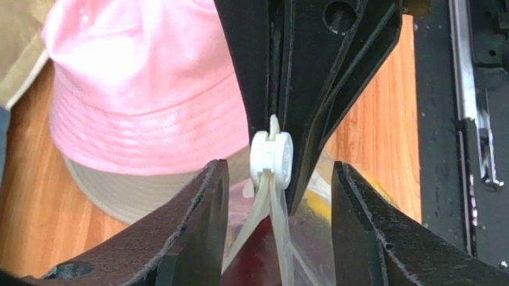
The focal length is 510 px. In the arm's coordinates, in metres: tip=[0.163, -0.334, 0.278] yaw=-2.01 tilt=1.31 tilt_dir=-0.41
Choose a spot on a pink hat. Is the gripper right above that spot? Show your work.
Pink hat: at (138, 49)
Spot straight below the gripper: (279, 178)
Offset right in the image ≈ -0.110 m
Offset up in the image ≈ 0.131 m
Image right, in the arm's axes = (cos(yaw), sin(yaw)) = (cos(-2.01), sin(-2.01)) = (-0.425, -0.905)
Image up, in the arm's axes = (-sin(yaw), cos(yaw)) = (0.905, -0.425)
Move = offset right · image right + offset up · image up = -0.110 · (-0.425, -0.905) + 0.131 · (0.905, -0.425) = (0.165, 0.044) m
Goal = tip + move = (0.163, -0.334) + (0.165, 0.044) = (0.328, -0.290) m
Length of the move = √(0.165² + 0.044²) = 0.171 m
Lined up (within 0.02 m)? 0.171 ≥ 0.02, so no
